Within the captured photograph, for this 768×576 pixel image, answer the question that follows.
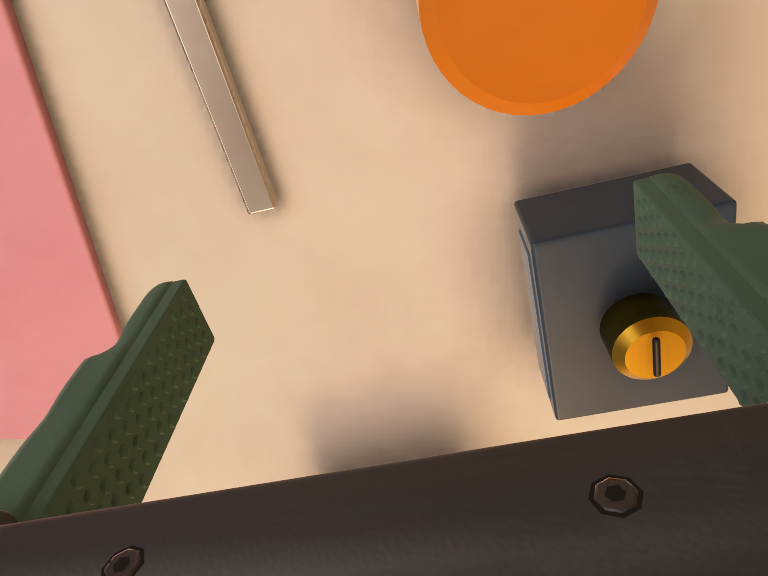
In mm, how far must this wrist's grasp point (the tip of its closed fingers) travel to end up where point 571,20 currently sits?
90

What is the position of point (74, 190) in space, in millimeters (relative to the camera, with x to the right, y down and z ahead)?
(-150, -47, 297)

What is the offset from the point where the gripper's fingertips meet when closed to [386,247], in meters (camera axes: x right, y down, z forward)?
(-0.004, -0.015, 0.159)

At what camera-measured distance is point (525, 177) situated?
0.291m

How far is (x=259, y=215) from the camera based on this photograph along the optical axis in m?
0.304

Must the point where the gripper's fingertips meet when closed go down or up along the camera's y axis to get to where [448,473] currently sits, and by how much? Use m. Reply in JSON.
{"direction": "down", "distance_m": 0.025}

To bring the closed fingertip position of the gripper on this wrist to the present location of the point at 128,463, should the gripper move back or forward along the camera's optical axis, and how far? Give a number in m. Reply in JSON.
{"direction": "back", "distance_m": 0.035}

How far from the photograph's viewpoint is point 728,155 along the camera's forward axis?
28.3 cm

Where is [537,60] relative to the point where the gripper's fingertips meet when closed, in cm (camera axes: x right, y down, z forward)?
(4.0, -6.3, 3.0)

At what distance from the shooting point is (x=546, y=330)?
0.268 metres

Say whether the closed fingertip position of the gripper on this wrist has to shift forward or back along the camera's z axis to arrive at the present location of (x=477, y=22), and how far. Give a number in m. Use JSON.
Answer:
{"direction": "forward", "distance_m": 0.025}

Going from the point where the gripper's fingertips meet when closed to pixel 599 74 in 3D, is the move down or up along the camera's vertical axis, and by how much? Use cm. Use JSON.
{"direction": "up", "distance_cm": 5.9}

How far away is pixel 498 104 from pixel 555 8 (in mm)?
31

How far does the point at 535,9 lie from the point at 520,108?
0.029m

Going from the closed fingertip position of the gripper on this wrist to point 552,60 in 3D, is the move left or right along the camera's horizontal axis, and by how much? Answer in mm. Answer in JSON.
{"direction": "right", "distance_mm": 45}

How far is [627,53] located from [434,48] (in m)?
0.058

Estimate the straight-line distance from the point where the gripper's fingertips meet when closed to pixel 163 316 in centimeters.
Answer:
5.9

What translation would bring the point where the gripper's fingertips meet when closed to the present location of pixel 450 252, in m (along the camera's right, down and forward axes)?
(0.029, -0.013, 0.160)

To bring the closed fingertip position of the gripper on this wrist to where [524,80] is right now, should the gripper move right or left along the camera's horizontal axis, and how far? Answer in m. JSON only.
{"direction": "right", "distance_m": 0.037}

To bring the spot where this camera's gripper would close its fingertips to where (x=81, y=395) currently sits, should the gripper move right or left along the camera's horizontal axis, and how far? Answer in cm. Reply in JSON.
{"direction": "left", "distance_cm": 6.4}
